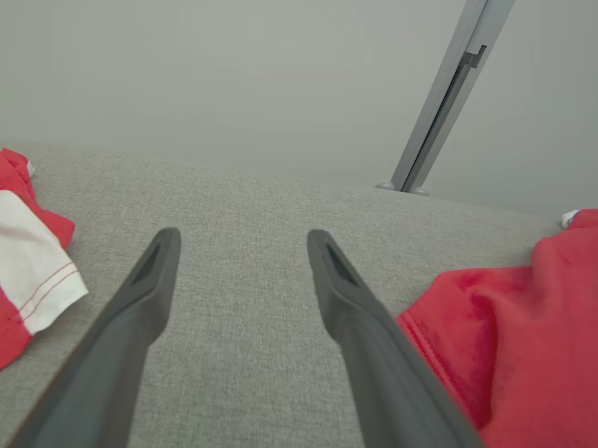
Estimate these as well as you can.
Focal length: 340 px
Input: The spot at pixel (364, 264) is less than 600 mm from camera, true? Return a boolean.
Output: True
Input: Given the spot at pixel (27, 431) and the spot at pixel (86, 252), return the one closer to the camera.
Output: The spot at pixel (27, 431)
Input: what depth is the spot at pixel (492, 306) at
Output: 196 mm
Input: What is the distance between the camera and the spot at pixel (552, 123)?
Output: 648 mm
Input: please estimate depth for the spot at pixel (372, 225)
Output: 297 mm
